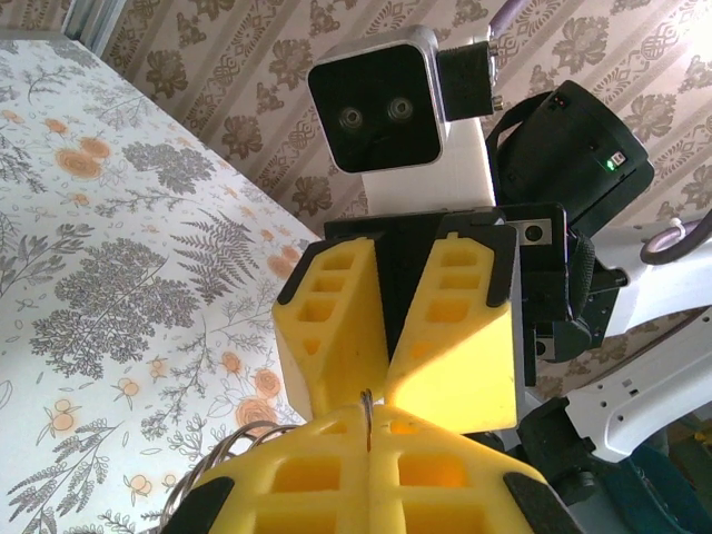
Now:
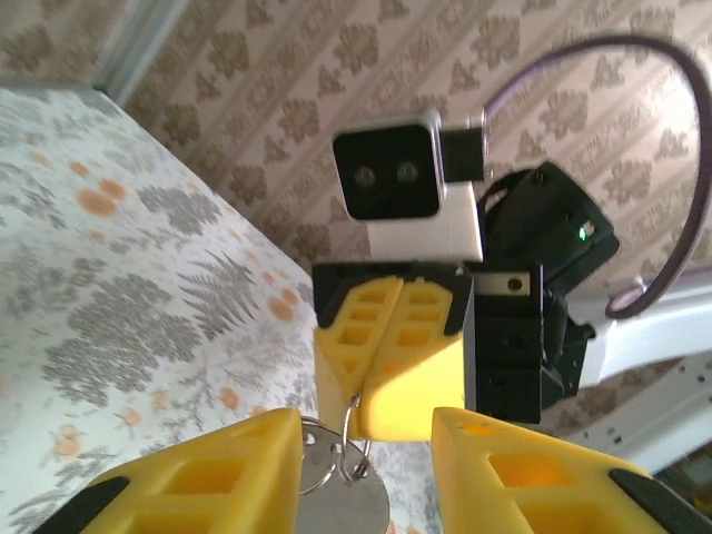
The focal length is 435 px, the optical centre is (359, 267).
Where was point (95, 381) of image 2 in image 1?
[88, 352]
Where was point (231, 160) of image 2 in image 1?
[223, 111]
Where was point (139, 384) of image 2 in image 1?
[136, 353]
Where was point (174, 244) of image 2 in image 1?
[165, 204]
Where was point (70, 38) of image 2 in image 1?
out of view
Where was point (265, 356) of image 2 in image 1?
[267, 317]
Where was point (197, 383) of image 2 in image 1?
[197, 348]
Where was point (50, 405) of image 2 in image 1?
[42, 380]
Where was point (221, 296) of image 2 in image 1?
[219, 257]
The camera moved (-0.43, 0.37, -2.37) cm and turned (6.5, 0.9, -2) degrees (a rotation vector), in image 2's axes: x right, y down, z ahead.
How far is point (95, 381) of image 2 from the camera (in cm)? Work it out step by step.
Same point in image 1: (88, 352)
Lens distortion: small
With the camera's turn undone = (88, 352) rotated by (-6.5, -0.9, 2) degrees = (67, 396)
Parallax in x = 67 - 95 = -28 px
Pixels from centre = 67 - 359 = -292 px
Depth = (focal length * move right - pixels from centre * move ahead) / parallax = (435 * (-0.43) - (-292) * (-2.37)) / (-28) = (-187.05 - 692.04) / (-28) = -879.09 / (-28) = 31.4 cm
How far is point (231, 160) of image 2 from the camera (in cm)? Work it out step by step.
Same point in image 1: (223, 111)
Lens distortion: small
With the camera's turn undone = (223, 111) rotated by (-6.5, -0.9, 2) degrees = (225, 160)
Parallax in x = 225 - 231 = -6 px, too small to triangulate
Estimated depth: about 70.7 cm
